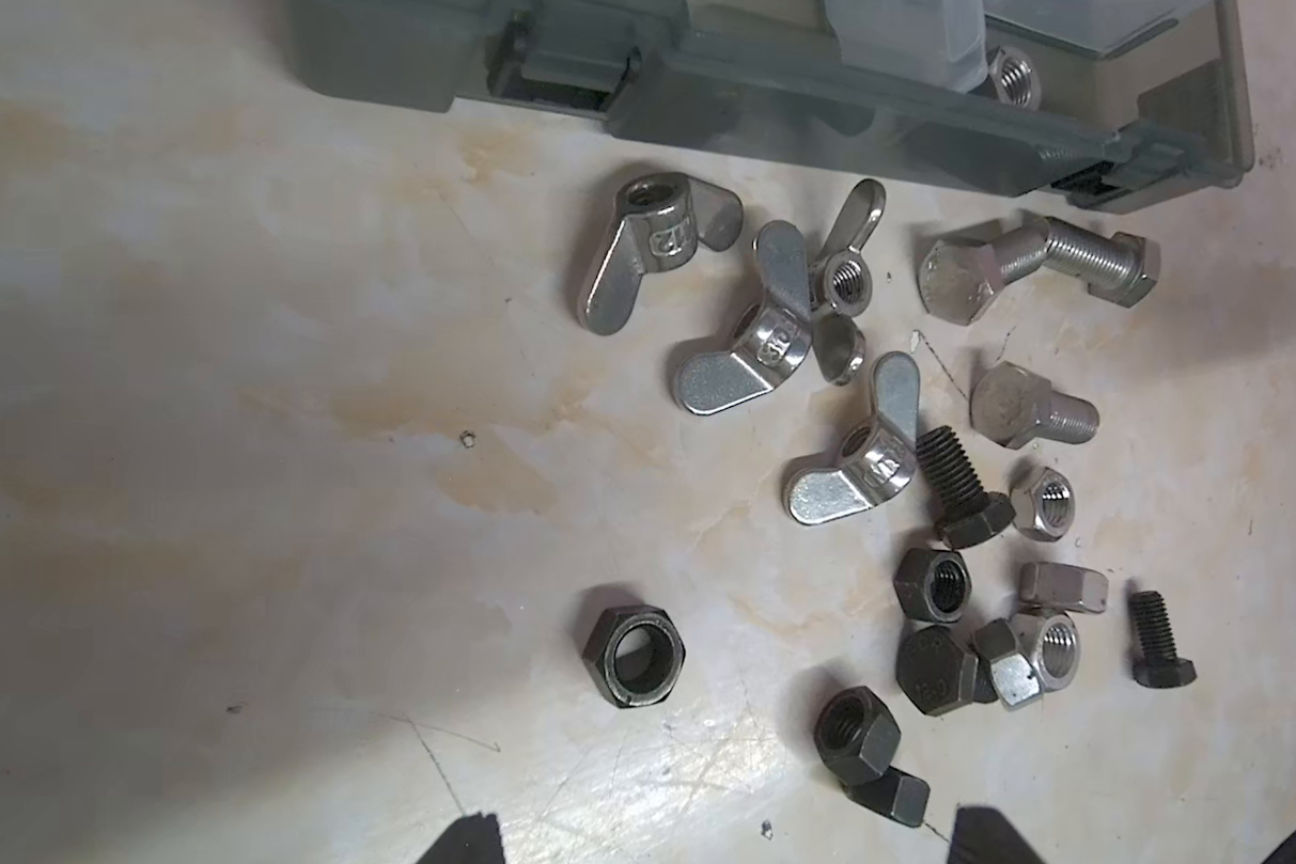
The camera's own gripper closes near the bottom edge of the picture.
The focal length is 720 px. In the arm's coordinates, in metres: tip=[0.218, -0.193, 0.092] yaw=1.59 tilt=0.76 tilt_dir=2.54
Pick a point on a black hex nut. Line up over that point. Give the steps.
Black hex nut: at (855, 726)
Spot straight below the gripper: (547, 733)
Gap right in the picture ~ 0.086 m
Gap up in the picture ~ -0.007 m
Picture right, in the arm's axes = (cos(yaw), sin(yaw)) = (cos(1.59), sin(1.59)) = (-0.019, 1.000)
Picture up, in the arm's axes = (-sin(yaw), cos(yaw)) = (-1.000, -0.019)
Move = gap right * picture right + gap up * picture up = 0.086 * (-0.019, 1.000) + (-0.007) * (-1.000, -0.019) = (0.005, 0.086) m
Goal = tip + move = (0.218, -0.193) + (0.005, 0.086) = (0.223, -0.107) m
Length of the move = sqrt(0.005**2 + 0.086**2) = 0.086 m
Lined up before moving (within 0.02 m)? 0.086 >= 0.02, so no
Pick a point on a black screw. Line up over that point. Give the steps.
Black screw: at (1161, 669)
Spot straight below the gripper: (547, 733)
Gap right in the picture ~ 0.229 m
Gap up in the picture ~ -0.002 m
Picture right, in the arm's axes = (cos(yaw), sin(yaw)) = (cos(1.59), sin(1.59)) = (-0.019, 1.000)
Picture up, in the arm's axes = (-sin(yaw), cos(yaw)) = (-1.000, -0.019)
Move = gap right * picture right + gap up * picture up = 0.229 * (-0.019, 1.000) + (-0.002) * (-1.000, -0.019) = (-0.002, 0.229) m
Goal = tip + move = (0.218, -0.193) + (-0.002, 0.229) = (0.216, 0.036) m
Length of the move = sqrt((-0.002)**2 + 0.229**2) = 0.229 m
Lined up before moving (within 0.02 m)? 0.229 >= 0.02, so no
